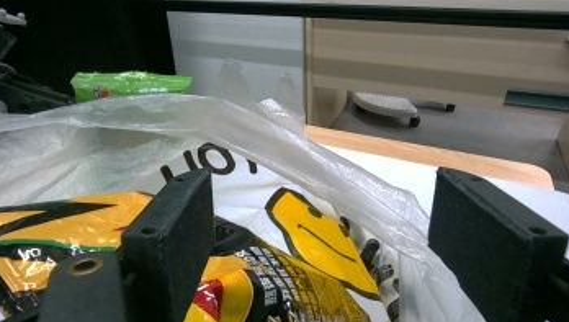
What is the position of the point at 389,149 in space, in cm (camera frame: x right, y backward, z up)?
(15.9, -53.3, 1.7)

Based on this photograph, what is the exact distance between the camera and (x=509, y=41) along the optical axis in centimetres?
120.3

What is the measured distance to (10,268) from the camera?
0.120 m

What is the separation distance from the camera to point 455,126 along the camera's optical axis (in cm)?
190.3

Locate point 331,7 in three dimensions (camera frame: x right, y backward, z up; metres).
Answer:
(0.148, -1.129, 0.486)

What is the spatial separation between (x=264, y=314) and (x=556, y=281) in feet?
0.304

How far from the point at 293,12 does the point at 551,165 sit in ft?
4.283

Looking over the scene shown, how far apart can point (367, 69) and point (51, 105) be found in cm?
133.8

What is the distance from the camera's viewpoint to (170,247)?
0.225 feet

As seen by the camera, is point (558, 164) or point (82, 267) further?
point (558, 164)

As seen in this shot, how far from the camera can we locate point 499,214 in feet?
0.239

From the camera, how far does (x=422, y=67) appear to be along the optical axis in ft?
4.556

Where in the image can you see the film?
(290,147)

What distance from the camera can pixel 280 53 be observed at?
62.43 inches

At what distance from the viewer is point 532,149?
1.665 meters

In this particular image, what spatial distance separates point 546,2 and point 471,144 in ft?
2.564

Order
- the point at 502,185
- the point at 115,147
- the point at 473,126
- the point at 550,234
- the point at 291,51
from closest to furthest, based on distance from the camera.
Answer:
1. the point at 550,234
2. the point at 115,147
3. the point at 502,185
4. the point at 291,51
5. the point at 473,126

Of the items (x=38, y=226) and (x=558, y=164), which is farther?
(x=558, y=164)
